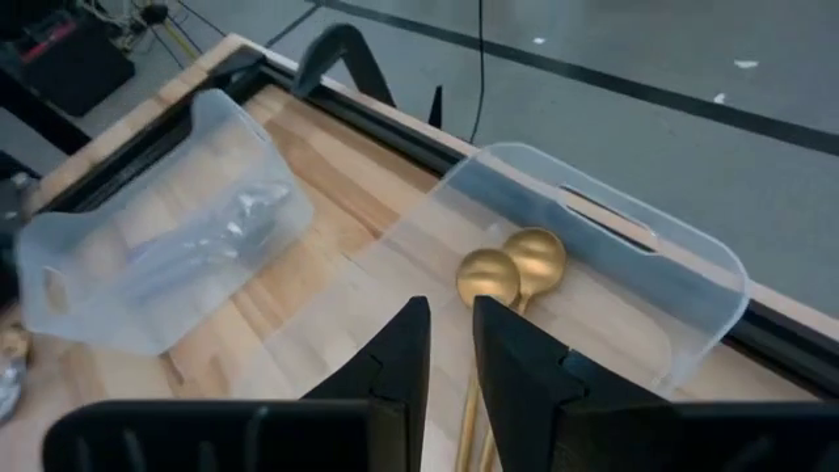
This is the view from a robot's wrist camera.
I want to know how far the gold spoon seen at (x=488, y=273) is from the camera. About 25.1 cm.
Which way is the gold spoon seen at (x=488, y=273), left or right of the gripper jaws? Right.
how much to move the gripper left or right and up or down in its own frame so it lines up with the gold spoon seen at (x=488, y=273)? Right 3.1 cm / down 5.2 cm.
